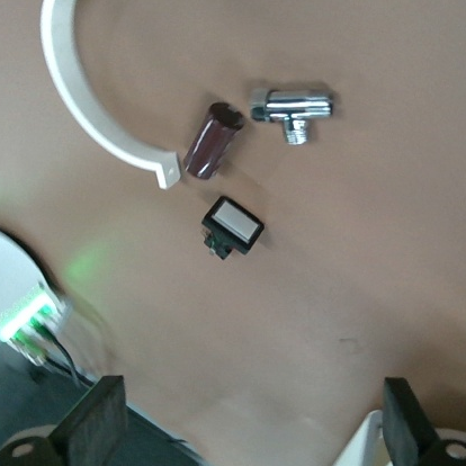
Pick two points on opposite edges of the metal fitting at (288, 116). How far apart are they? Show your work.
Physical size ~ 5.1 cm
Endpoints: (252, 115), (321, 118)
Apparent size = sqrt((321 - 252)**2 + (118 - 115)**2) = 69 px
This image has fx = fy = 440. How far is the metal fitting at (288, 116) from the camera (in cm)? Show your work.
Depth = focal length * physical size / apparent size = 440 * 5.1 / 69 = 32.5 cm
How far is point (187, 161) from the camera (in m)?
0.361
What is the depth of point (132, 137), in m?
0.398
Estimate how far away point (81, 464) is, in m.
0.119
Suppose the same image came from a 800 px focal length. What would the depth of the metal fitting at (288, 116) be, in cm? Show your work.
Depth = focal length * physical size / apparent size = 800 * 5.1 / 69 = 59.1 cm
